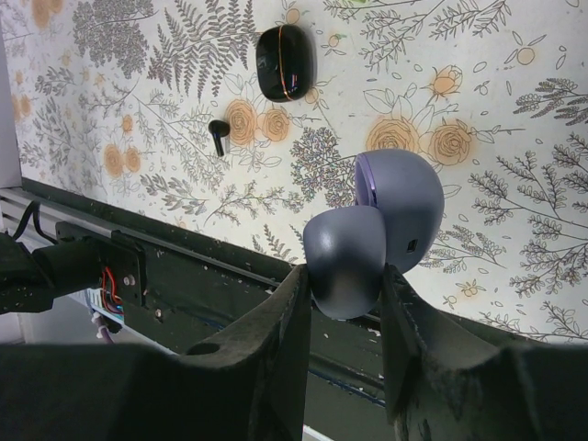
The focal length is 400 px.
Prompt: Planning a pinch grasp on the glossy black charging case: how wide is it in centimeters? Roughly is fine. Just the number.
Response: 4

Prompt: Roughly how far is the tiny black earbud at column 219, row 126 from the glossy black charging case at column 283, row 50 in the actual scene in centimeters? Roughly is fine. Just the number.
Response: 10

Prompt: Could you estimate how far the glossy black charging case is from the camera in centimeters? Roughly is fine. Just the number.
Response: 28

